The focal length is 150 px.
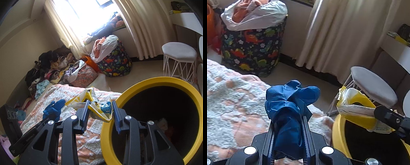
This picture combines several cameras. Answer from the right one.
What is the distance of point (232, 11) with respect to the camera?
0.868m

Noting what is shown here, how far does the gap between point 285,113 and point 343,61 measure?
51.13 inches

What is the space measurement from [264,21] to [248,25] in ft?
0.356

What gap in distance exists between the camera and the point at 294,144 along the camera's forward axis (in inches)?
3.50

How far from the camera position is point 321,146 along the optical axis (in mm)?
82

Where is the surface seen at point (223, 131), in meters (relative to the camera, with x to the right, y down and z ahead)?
(-0.118, 0.069, 0.173)

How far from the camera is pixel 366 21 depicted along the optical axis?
1.093m

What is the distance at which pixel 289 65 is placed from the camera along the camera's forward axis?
57.34 inches

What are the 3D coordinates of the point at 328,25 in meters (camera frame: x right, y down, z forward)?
(0.171, -0.463, 1.131)

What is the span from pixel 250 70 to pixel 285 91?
1.064 m

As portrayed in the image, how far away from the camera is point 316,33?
3.852ft

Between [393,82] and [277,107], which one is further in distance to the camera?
[393,82]

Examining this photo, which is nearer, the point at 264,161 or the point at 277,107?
the point at 264,161

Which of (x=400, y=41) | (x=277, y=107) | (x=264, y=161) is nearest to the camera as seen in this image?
(x=264, y=161)

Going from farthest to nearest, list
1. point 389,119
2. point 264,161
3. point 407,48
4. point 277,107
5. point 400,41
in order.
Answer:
1. point 400,41
2. point 407,48
3. point 389,119
4. point 277,107
5. point 264,161

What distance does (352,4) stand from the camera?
1.056 metres

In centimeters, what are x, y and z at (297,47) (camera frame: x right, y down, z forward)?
(-10.2, -33.0, 134.8)

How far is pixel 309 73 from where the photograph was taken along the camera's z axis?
1467 millimetres

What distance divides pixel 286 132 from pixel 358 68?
0.892 meters

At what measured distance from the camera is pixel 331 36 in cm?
118.2

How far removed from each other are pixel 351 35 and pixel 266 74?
81.1cm

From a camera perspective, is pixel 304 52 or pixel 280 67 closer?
pixel 304 52

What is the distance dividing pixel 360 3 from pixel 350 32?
28.7 centimetres
